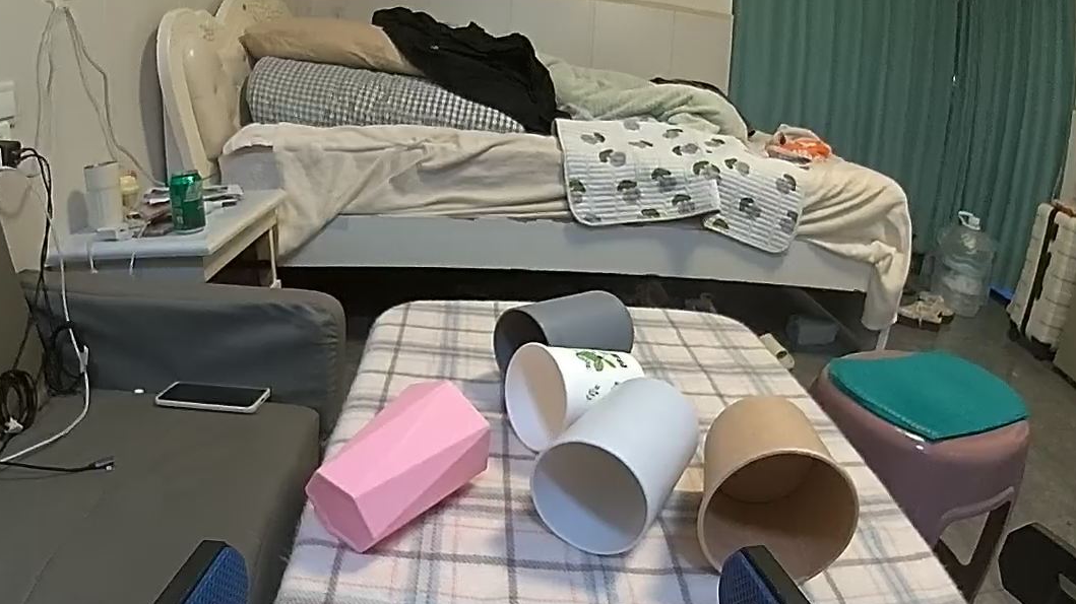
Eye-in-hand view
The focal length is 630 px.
Which way do you tap the phone, left or right in this view, to open the gap between it and the brown paper cup seen at <775, 485>?
left
Which edge of the photo, left or right, is the phone nearer to?
left
Would `dist(the phone) < dist(the pink faceted cup seen at <399, 480>)` evaluate to true, with dist measured from the camera?
no
If a background remover erased everything farther away than the nearer of the phone and the brown paper cup seen at <775, 485>, would the phone be erased?
yes
Suppose this photo were printed on window glass so it reads correctly from indoors. Seen from indoors, is the grey cup seen at <567, 328> to the right or left of the brown paper cup seen at <775, 485>?
left
From the camera's view, would pushing the grey cup seen at <567, 328> on its right side make it slide toward the pink faceted cup seen at <399, 480>?
yes
